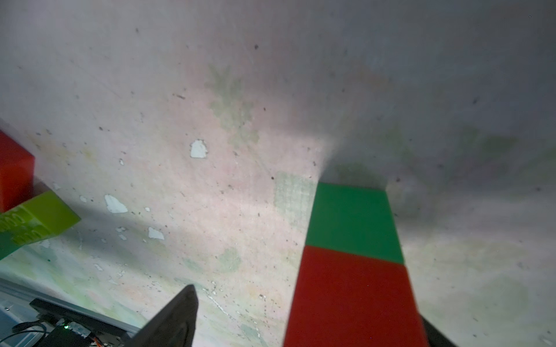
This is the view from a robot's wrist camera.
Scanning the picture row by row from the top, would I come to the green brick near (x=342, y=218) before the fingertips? Yes.
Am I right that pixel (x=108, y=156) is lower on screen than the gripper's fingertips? No.
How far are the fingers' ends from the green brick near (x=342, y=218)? 46 millimetres.
